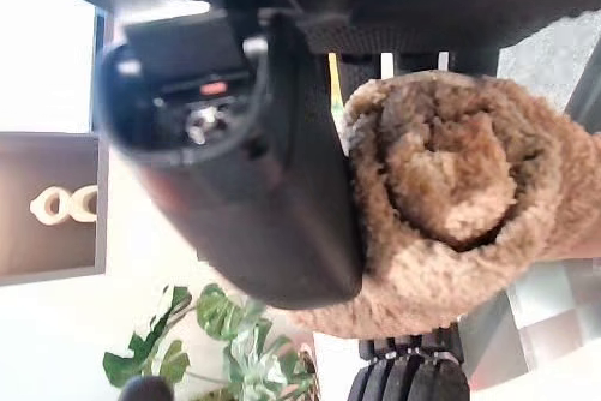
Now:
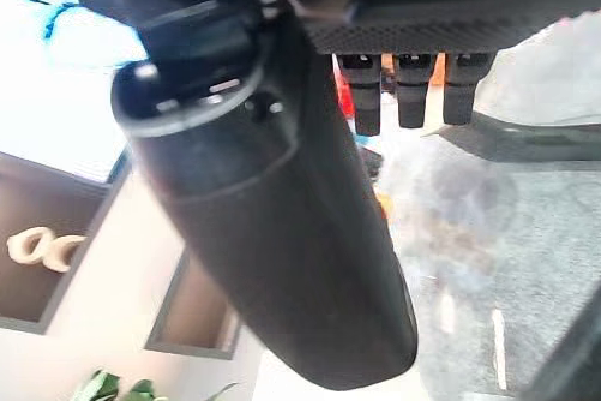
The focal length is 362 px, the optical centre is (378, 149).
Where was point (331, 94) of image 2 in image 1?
on the gripper
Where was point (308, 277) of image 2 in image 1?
on the gripper
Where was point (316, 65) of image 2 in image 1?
on the gripper
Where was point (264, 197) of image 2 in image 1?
on the gripper
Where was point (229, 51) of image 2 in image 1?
on the gripper
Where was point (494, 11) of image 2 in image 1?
on the gripper
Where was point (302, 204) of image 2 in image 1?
on the gripper
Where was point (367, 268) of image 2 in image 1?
on the gripper
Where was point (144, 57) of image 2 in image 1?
on the gripper
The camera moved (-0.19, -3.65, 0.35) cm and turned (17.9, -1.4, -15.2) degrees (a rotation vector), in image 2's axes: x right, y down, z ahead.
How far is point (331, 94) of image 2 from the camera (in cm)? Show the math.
In image 1: it moves with the camera, so can't triangulate
Estimated depth ≈ 7.5 cm
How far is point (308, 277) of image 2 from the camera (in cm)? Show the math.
In image 1: it moves with the camera, so can't triangulate
Estimated depth ≈ 7.5 cm
